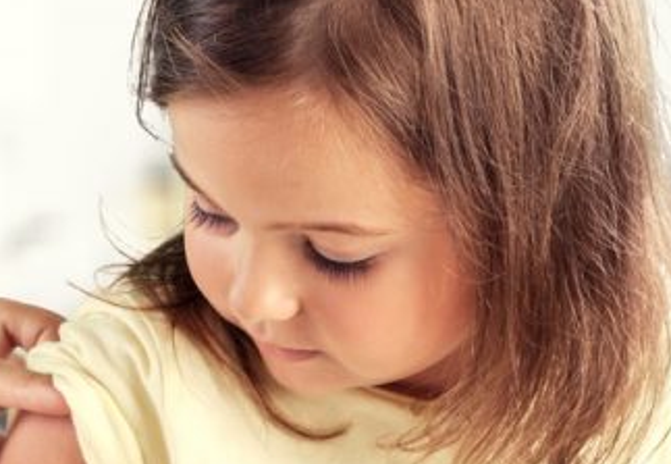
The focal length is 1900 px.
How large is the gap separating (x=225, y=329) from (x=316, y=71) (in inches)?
7.9

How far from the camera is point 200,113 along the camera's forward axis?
930 millimetres

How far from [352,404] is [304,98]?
0.22m

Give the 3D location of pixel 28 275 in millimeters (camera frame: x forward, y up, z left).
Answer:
(3728, -85, 606)

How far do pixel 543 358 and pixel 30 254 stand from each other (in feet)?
10.3

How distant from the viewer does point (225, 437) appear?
1.03m

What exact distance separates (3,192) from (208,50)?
4378 millimetres

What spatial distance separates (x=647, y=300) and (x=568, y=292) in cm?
7

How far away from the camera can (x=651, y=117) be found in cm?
105

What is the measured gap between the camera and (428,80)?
36.6 inches

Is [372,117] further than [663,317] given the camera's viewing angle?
No

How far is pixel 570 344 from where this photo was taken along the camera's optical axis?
1.03m

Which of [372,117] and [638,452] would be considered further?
[638,452]

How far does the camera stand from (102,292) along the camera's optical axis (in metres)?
1.08

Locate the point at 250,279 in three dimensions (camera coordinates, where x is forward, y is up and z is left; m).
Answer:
(0.93, -0.02, 0.04)

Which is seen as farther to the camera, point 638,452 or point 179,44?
point 638,452

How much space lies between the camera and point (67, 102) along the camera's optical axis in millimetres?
5481

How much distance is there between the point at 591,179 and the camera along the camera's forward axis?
101cm

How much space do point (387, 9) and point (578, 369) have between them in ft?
0.78

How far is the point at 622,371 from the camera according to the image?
106cm

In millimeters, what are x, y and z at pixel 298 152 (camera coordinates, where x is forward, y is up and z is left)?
(908, 37, 18)
